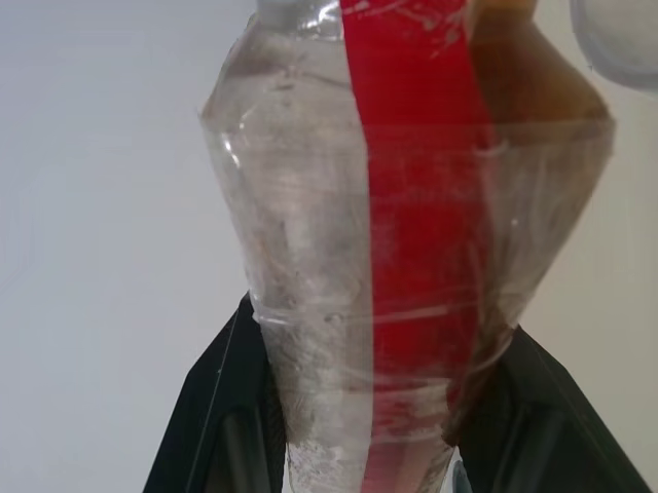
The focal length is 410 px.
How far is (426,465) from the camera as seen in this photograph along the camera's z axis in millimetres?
75

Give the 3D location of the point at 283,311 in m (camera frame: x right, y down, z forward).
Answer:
(-0.007, 0.010, 0.065)

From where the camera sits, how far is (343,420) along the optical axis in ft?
0.223

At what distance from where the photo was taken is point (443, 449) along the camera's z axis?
75 millimetres

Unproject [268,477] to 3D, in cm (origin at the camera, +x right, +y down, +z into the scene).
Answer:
(-1.0, 3.8, 6.7)

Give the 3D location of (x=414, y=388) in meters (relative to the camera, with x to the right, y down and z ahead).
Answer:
(0.013, 0.022, 0.064)

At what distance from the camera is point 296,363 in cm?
6.6

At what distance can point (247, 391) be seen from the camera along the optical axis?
61 millimetres

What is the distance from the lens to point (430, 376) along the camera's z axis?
0.064m

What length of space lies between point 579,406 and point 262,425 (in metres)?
0.050

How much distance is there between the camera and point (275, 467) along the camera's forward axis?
71 mm

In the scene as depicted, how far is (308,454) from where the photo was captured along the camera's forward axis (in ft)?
0.249

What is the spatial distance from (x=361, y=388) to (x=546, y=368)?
1.20 inches

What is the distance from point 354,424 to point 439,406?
14mm

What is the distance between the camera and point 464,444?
7.6 centimetres

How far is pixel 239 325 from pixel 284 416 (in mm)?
18
